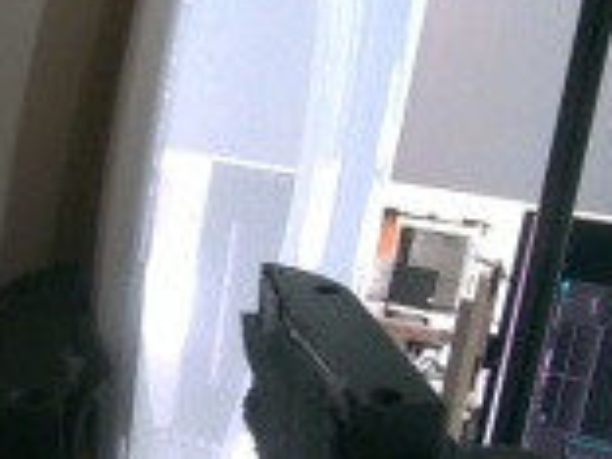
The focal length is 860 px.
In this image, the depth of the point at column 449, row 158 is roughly 1.8 m.
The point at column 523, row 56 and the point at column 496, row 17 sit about 0.1 m from each other.
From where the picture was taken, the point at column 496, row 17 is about 1.7 m away.
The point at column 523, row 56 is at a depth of 1.7 m.
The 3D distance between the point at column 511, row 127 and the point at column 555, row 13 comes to 0.2 m.
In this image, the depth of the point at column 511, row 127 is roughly 1.7 m.
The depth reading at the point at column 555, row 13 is 1.7 m.
